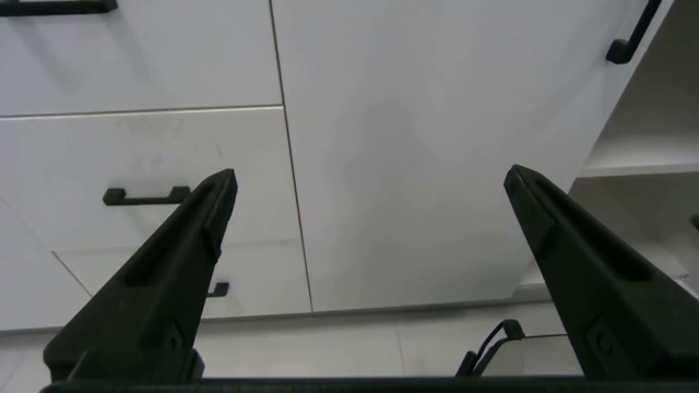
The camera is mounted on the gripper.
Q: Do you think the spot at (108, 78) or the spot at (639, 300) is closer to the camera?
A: the spot at (639, 300)
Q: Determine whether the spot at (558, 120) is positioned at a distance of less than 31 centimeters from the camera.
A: no
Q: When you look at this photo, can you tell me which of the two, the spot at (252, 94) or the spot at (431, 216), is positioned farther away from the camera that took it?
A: the spot at (431, 216)
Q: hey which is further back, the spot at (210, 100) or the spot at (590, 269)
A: the spot at (210, 100)
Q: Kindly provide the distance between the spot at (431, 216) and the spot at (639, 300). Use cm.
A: 45.8 centimeters
